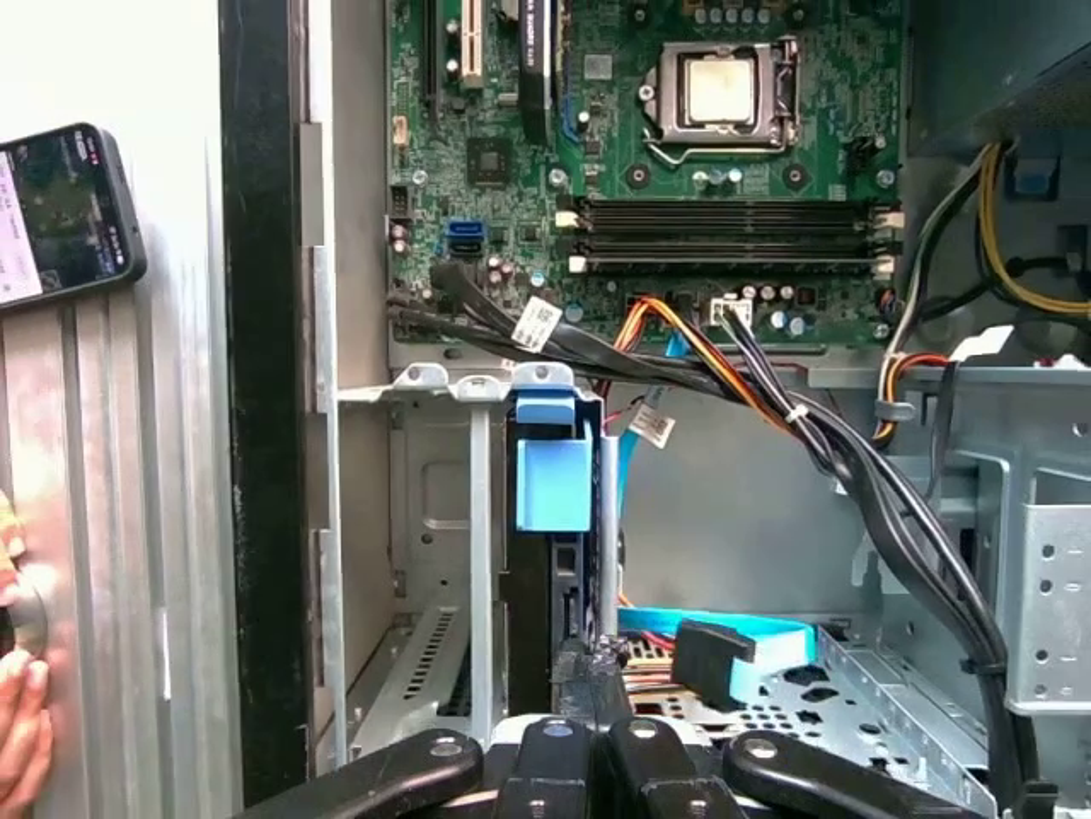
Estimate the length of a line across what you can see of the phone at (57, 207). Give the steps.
Actual span: about 7.9 cm
Opposite edges: (43, 133), (75, 294)
Apparent span = sqrt((75 - 43)^2 + (294 - 133)^2) = 164 px
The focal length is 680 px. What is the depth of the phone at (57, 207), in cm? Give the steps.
Distance = focal length * actual span / apparent span = 680 * 7.9 / 164 = 32.8 cm
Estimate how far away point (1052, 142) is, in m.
0.322
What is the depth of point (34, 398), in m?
0.350
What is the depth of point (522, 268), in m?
0.325
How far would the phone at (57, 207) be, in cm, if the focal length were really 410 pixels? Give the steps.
Distance = focal length * actual span / apparent span = 410 * 7.9 / 164 = 19.8 cm
